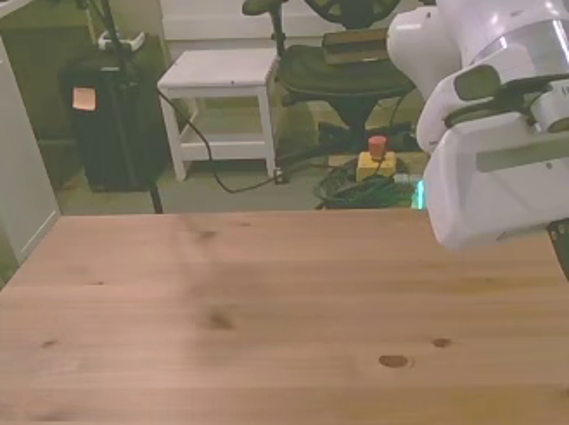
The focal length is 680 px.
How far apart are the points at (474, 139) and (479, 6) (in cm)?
10.2
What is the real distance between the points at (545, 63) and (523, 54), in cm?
1.6
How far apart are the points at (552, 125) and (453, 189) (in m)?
0.090
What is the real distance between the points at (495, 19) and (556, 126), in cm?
8.4
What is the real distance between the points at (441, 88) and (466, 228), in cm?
9.1
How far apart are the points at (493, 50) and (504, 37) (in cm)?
1.1
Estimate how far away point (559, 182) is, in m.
0.441
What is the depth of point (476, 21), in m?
0.473
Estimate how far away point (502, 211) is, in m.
0.428
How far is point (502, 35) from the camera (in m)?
0.461
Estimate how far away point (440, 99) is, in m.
0.434
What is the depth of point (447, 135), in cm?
43.2
